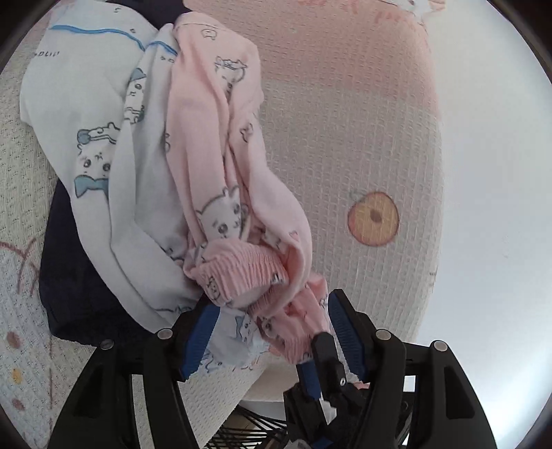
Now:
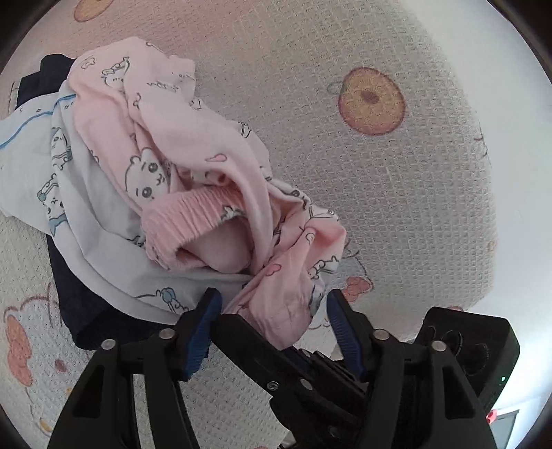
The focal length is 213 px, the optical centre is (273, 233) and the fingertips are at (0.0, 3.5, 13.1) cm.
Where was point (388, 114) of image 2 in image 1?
[381, 234]
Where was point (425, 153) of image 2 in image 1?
[391, 270]
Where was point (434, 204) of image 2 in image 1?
[378, 306]
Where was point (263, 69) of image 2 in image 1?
[312, 146]
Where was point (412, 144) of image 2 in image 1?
[385, 261]
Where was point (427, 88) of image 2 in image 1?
[418, 229]
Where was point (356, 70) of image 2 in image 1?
[379, 193]
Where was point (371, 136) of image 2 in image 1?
[360, 243]
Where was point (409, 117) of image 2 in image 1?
[394, 242]
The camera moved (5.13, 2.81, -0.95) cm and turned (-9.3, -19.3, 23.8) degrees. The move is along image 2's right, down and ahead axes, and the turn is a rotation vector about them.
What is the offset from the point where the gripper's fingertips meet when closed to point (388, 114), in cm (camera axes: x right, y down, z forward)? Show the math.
Same point in image 1: (381, 234)
Lens distortion: too large to triangulate
Depth by eye ≈ 18.3 cm
Right of the camera ≈ 12.7 cm
Down from the camera ≈ -13.2 cm
Offset = (right, down, depth) − fingertips = (12.7, -13.2, 18.3) − (0.0, 3.5, 13.1) = (12.7, -16.7, 5.2) cm
Between the fingers? no
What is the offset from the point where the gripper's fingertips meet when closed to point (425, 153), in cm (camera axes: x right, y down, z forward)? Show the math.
Same point in image 1: (391, 270)
Lens distortion: too large to triangulate
Depth by eye ≈ 18.8 cm
Right of the camera ≈ 17.7 cm
Down from the camera ≈ -9.4 cm
Offset = (right, down, depth) − fingertips = (17.7, -9.4, 18.8) − (0.0, 3.5, 13.1) = (17.7, -12.9, 5.7) cm
Between the fingers? no
